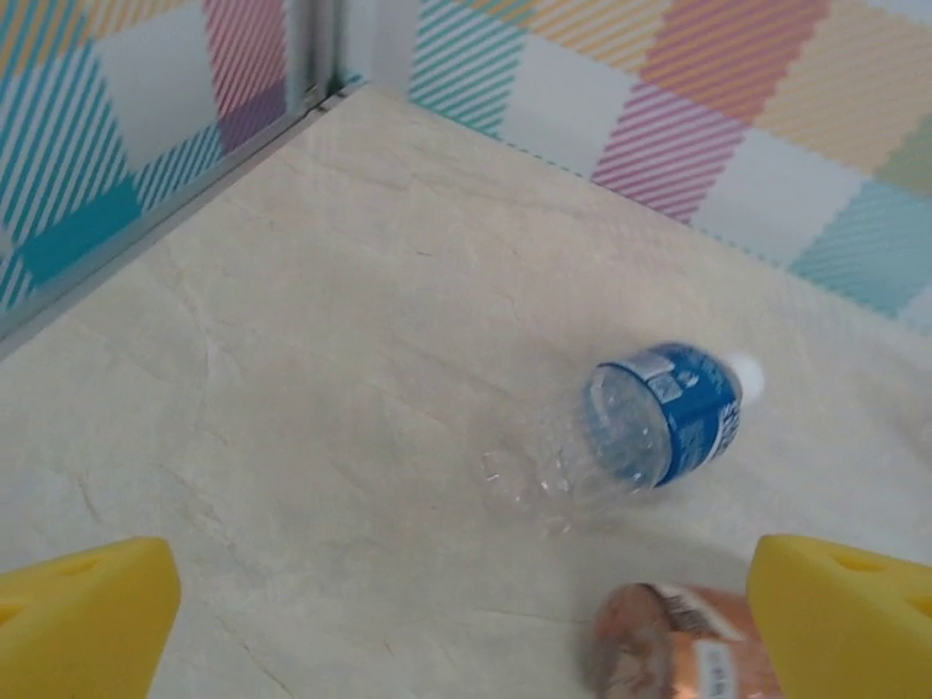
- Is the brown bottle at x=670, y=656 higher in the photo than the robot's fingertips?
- No
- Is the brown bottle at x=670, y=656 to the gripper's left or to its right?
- Right
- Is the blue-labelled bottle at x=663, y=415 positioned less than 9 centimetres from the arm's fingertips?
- No
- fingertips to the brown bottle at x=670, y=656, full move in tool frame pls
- Right 6.9 centimetres, down 9.9 centimetres and forward 5.5 centimetres
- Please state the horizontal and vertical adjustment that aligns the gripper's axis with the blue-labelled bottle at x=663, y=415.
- Right 8.9 centimetres and down 6.2 centimetres
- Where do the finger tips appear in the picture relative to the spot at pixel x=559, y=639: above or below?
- Above
